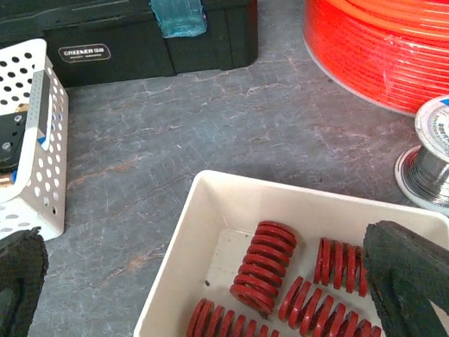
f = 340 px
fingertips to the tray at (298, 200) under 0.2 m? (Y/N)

Y

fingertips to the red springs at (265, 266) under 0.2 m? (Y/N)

Y

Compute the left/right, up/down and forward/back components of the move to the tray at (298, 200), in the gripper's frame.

right: 0.063 m, then down: 0.061 m, then forward: 0.096 m

